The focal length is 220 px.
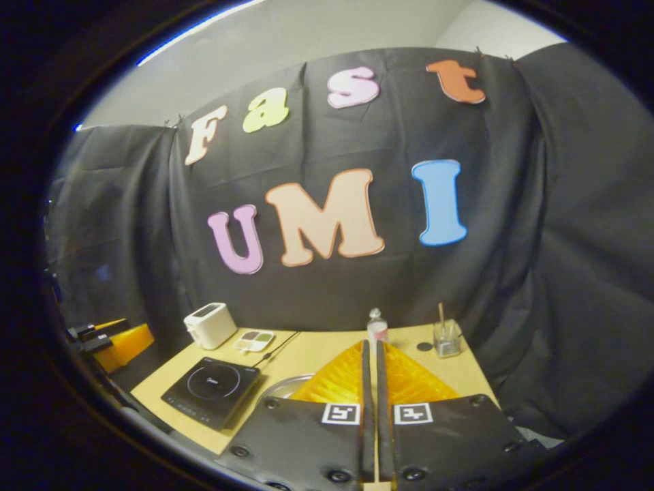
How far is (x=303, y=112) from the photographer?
0.681 meters

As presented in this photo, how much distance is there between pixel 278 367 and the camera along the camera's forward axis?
2.095 feet

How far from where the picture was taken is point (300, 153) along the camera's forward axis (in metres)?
0.712

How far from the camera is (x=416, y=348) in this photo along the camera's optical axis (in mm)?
602

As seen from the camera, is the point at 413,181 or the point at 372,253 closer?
the point at 413,181

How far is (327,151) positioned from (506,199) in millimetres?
650

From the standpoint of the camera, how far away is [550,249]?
0.460 metres

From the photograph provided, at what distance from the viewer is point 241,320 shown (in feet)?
3.123

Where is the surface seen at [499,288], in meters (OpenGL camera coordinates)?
(0.650, -0.188, -0.631)

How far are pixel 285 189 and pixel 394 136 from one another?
0.432 metres

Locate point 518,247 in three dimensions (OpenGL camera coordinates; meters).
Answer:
(0.686, -0.004, -0.565)

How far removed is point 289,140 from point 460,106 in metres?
0.650

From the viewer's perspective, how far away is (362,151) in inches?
26.23

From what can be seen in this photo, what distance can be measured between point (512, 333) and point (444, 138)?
93.3 centimetres

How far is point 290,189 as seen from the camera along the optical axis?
750 millimetres

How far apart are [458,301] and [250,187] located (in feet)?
3.026

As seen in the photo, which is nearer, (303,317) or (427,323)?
(427,323)

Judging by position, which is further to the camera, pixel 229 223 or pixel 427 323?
pixel 229 223

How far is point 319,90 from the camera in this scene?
0.656 metres

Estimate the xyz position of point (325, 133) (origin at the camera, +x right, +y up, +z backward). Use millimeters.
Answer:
(-23, 449, -684)

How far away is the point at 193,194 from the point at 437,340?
118.8cm
